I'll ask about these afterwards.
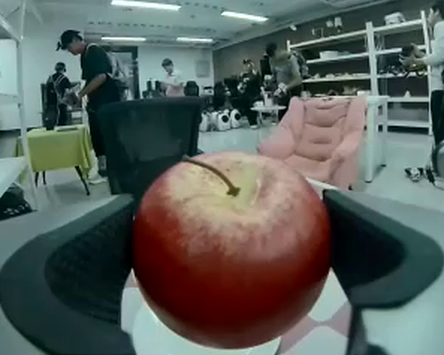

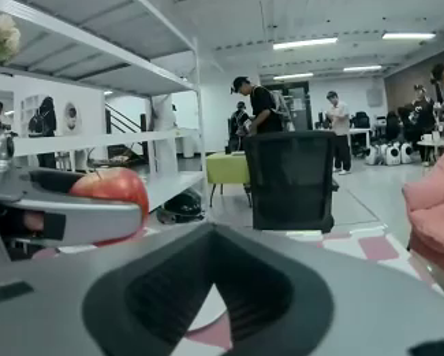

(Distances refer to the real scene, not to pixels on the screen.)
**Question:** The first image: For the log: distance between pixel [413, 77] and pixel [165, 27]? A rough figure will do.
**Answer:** about 5.3 meters

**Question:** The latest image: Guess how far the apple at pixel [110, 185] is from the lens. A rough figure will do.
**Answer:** about 0.2 meters

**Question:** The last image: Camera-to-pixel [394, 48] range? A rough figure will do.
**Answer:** about 3.4 meters

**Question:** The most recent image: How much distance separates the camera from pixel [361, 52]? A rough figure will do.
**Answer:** about 3.7 meters

